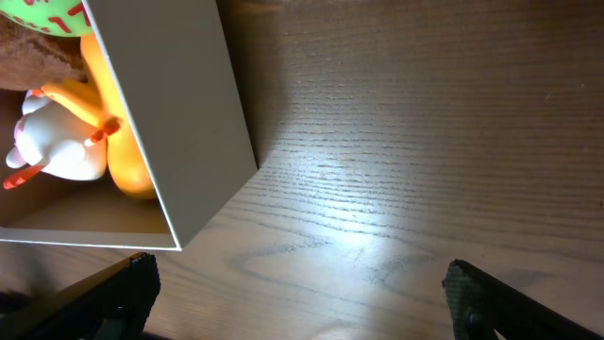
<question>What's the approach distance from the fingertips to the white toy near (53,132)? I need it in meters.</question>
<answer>0.109 m from the fingertips.</answer>
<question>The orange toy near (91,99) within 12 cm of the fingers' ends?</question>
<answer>No.</answer>
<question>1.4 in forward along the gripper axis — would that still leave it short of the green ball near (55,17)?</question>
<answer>Yes.</answer>
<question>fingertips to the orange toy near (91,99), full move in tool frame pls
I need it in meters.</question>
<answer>Move 0.128 m to the left, 0.033 m up and 0.113 m forward.</answer>
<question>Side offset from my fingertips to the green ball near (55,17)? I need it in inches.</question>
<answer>About 4.5 in to the left.</answer>
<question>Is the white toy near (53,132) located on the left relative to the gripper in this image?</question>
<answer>Yes.</answer>
